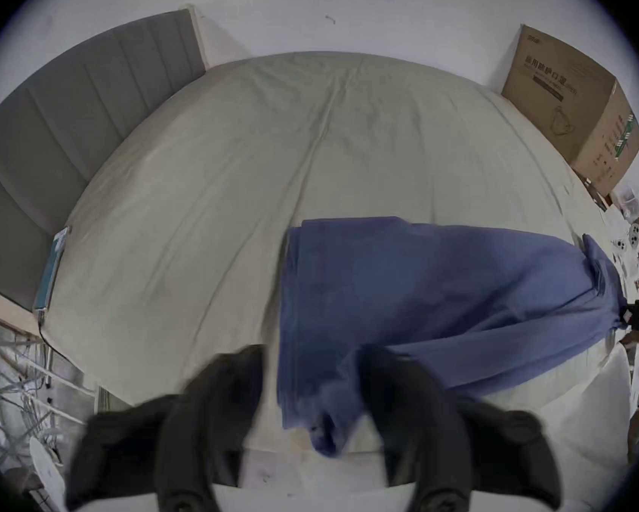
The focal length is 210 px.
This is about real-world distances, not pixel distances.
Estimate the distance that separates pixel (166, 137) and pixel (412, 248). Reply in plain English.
Looks like 473 millimeters.
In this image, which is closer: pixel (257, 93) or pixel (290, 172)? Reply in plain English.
The nearer one is pixel (290, 172).
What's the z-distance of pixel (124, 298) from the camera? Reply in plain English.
Estimated at 163 millimeters.
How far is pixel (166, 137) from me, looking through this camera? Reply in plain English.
Pixel (166, 137) sits about 317 millimeters away.
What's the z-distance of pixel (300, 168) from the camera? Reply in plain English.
Looks like 242 millimeters.
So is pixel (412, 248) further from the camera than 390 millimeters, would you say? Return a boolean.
False
